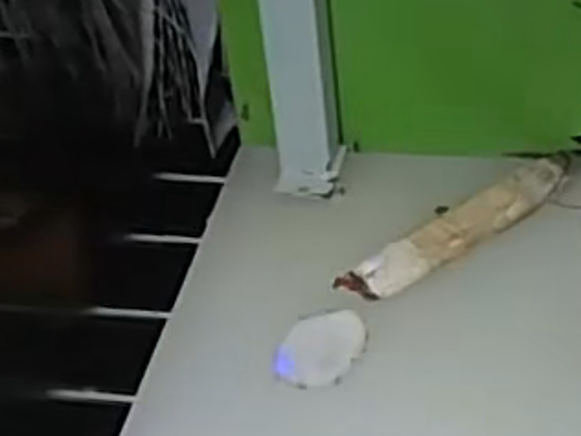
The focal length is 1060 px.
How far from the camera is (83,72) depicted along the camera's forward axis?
0.67 metres

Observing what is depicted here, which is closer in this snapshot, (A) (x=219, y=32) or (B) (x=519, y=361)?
(B) (x=519, y=361)

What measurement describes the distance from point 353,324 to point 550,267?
109mm

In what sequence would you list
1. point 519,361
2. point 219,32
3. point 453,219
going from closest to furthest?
point 519,361 < point 453,219 < point 219,32

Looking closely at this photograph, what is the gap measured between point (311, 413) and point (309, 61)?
20.6 centimetres

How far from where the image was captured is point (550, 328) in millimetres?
517

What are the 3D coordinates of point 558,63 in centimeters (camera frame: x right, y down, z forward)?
(15.7, -9.1, 61.6)

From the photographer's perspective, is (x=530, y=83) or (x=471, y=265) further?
(x=530, y=83)

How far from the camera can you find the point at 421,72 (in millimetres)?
620

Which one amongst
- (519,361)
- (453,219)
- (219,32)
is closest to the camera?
(519,361)

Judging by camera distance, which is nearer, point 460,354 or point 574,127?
point 460,354

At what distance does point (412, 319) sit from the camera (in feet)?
1.73

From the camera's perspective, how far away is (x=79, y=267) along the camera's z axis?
2.216 feet

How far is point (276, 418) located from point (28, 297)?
0.23 metres

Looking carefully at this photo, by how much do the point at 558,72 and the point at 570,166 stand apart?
5.9 cm

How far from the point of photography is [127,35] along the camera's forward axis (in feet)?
2.11

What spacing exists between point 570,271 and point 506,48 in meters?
0.14

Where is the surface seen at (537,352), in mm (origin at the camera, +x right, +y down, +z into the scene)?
(120, 65, 507)

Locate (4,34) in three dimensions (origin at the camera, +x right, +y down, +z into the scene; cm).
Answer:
(-16.7, -10.8, 65.0)

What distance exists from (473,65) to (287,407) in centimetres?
24.1

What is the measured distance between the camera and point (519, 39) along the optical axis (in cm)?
60.6

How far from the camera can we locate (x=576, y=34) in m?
0.60

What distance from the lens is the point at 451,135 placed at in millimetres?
646
